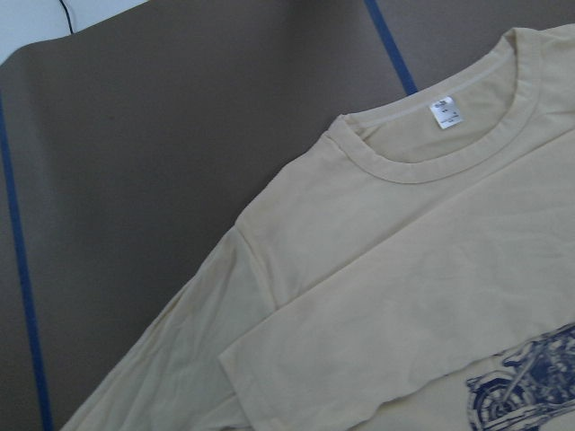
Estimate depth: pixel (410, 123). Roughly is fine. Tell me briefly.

About 37 cm.

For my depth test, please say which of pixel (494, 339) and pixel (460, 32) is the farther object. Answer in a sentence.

I think pixel (460, 32).

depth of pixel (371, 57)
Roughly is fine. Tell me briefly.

39 cm.

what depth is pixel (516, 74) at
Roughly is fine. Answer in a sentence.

The camera is 36 cm from pixel (516, 74).

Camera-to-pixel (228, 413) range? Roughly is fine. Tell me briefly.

Around 34 cm.

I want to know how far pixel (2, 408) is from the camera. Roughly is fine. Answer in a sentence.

Its depth is about 37 cm.

